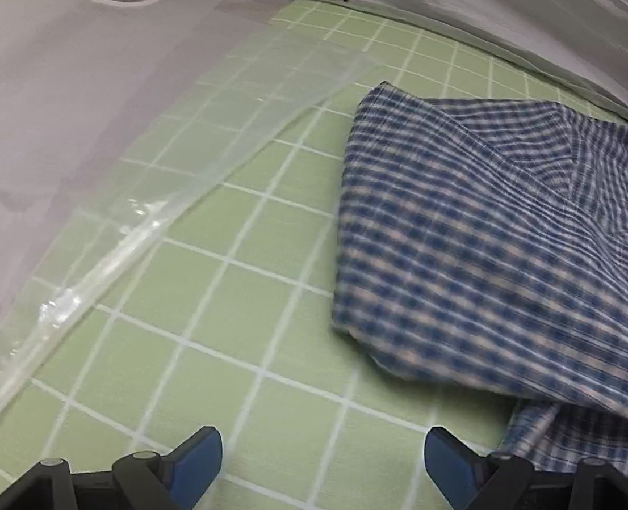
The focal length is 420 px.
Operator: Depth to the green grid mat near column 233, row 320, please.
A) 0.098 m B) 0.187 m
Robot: B
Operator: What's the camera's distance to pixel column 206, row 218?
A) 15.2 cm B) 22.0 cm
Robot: B
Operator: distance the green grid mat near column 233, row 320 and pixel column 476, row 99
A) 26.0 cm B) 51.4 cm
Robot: A
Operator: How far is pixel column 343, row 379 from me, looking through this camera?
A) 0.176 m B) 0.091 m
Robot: A
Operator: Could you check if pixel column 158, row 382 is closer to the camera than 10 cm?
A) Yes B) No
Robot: B
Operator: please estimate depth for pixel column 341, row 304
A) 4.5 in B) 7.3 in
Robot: B
